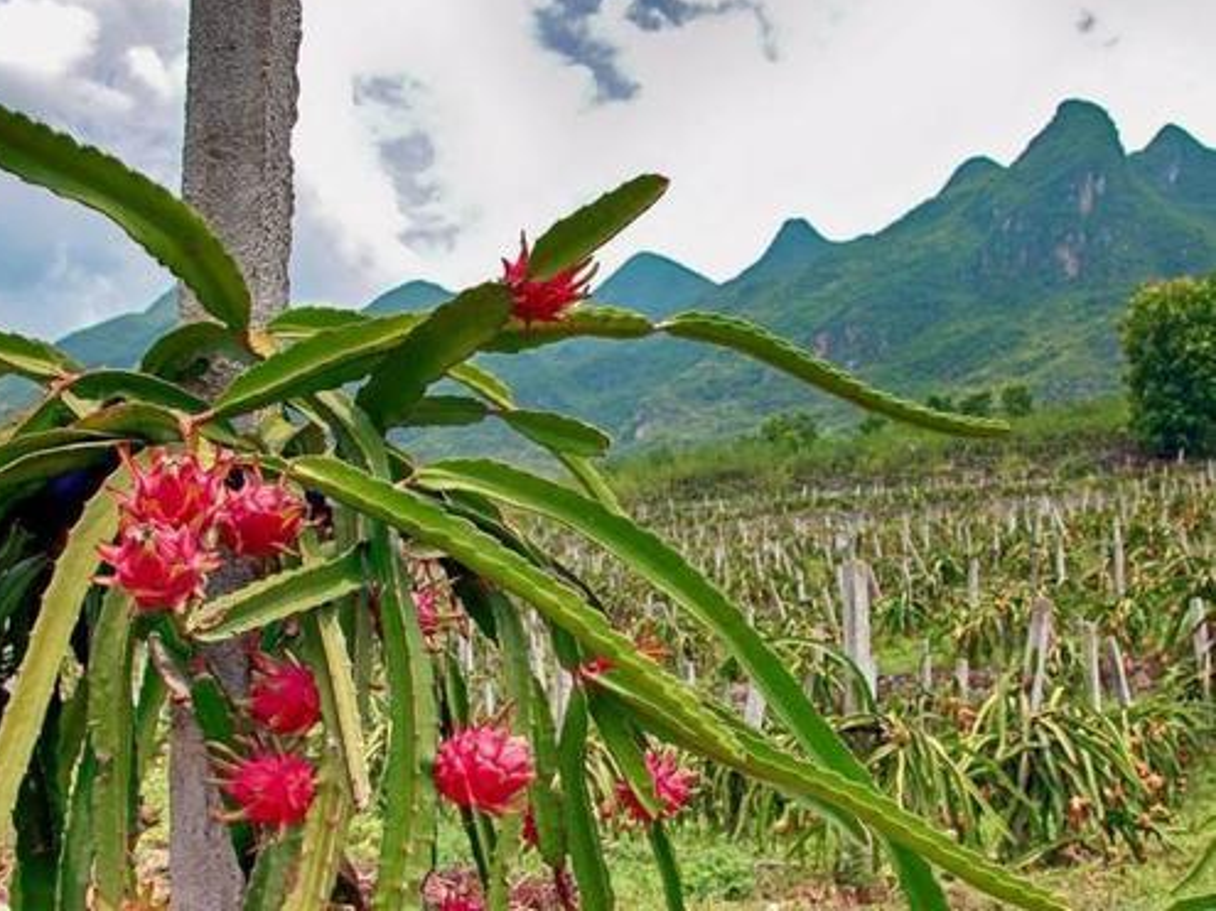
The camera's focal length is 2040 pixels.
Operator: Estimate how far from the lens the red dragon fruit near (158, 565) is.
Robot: 1.73 metres
